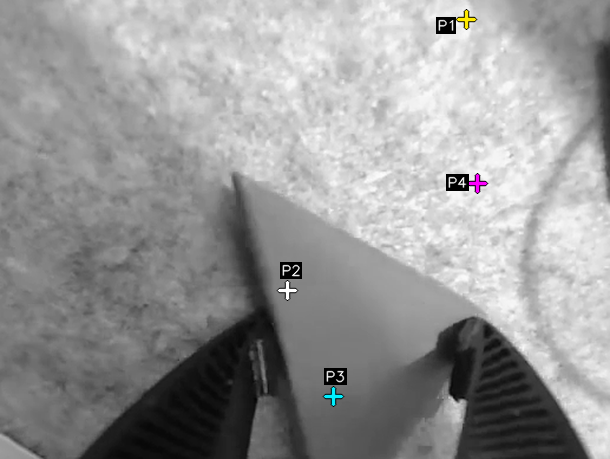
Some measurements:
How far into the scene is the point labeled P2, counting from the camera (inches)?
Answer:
4.4
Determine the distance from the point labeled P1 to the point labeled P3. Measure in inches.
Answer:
3.4
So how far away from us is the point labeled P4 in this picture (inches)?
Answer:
4.7
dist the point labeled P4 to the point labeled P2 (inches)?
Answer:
1.9
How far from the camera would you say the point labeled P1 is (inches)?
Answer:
4.3
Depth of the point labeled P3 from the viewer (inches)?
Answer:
4.7
